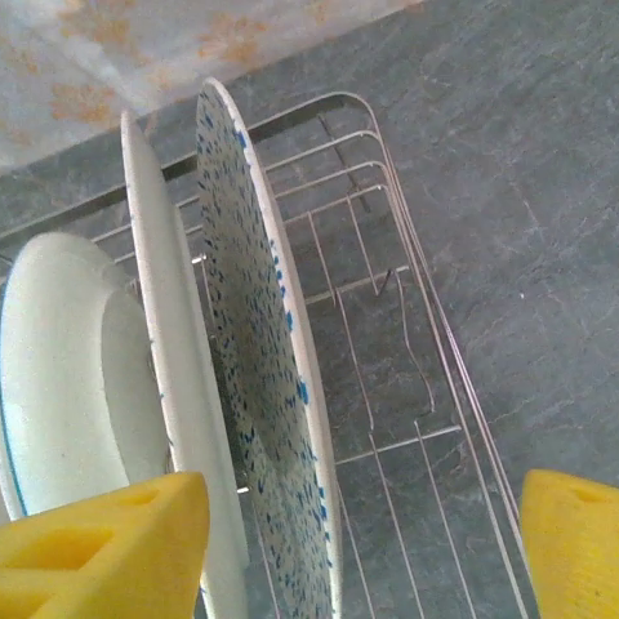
**How far forward along the tool axis does the rack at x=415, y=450 sit relative to the gripper's fingertips?**
19.2 centimeters

**How far away along the pointing direction is the plate at x=186, y=379 from the gripper fingertips?**
4.8 centimeters

**how far sideways is the plate at x=186, y=379 from the tool tip**
left: 4.9 centimeters

**Could you tell me how far to the left or right the rack is from the fingers?**
right: 3.5 centimeters

